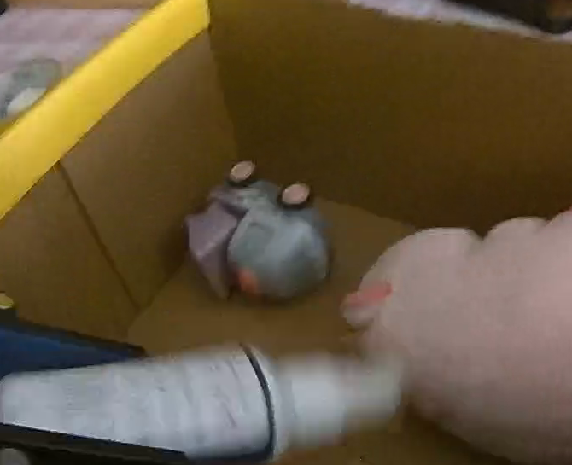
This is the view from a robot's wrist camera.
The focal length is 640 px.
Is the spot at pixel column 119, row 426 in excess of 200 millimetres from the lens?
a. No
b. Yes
a
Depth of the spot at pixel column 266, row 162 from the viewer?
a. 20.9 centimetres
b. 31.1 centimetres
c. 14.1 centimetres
b
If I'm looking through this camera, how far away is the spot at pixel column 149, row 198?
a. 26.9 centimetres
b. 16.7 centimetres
a
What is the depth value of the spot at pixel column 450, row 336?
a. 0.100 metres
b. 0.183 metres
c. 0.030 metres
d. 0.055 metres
b
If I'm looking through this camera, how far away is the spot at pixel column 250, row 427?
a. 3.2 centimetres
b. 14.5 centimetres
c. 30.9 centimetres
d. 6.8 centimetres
b
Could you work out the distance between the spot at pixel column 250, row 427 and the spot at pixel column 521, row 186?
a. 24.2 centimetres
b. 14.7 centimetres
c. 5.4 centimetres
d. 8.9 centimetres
b
